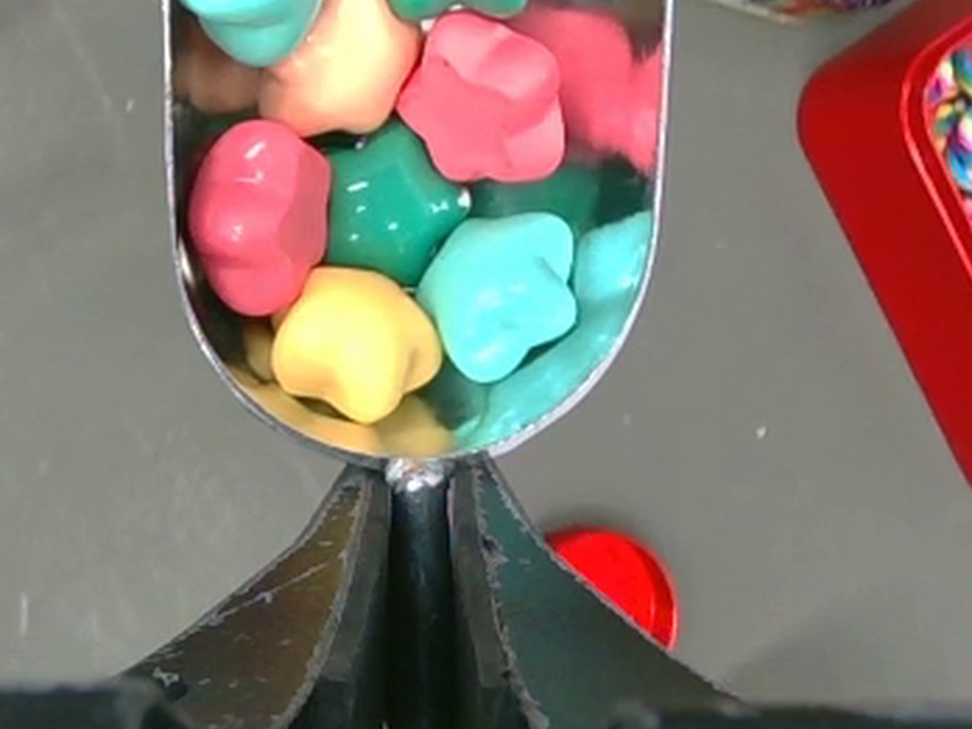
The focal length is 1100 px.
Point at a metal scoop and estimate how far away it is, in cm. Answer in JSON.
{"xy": [526, 336], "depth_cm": 13.4}
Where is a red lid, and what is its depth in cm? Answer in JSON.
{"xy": [618, 568], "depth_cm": 36.5}
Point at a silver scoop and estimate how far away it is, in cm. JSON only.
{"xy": [607, 1], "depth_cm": 13.0}
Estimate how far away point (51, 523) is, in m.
0.314
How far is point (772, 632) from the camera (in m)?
0.392
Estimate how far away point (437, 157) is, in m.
0.137
